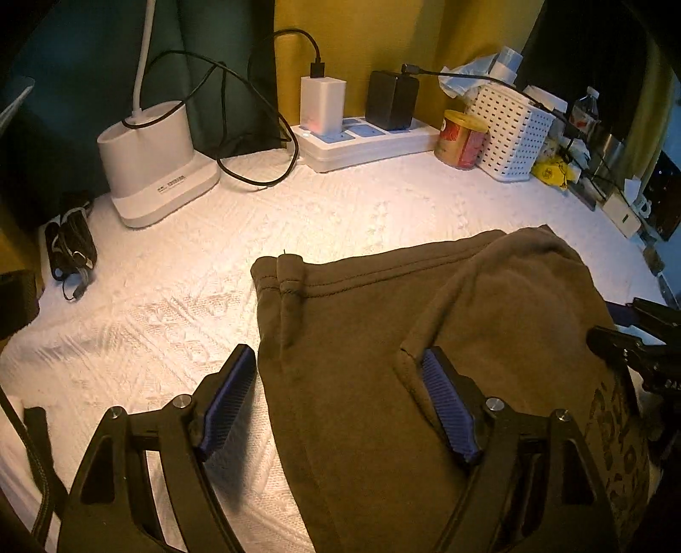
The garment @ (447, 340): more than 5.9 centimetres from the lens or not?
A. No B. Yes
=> B
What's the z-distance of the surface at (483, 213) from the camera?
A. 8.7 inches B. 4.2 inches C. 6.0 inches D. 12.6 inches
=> A
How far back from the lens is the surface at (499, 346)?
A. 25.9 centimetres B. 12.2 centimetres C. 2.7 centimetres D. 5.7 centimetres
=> B
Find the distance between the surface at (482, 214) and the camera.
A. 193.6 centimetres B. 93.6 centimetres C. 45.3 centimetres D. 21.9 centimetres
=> D
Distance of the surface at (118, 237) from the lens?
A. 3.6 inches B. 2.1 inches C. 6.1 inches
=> C
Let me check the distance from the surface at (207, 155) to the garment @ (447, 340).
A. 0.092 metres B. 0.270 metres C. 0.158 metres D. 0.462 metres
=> B
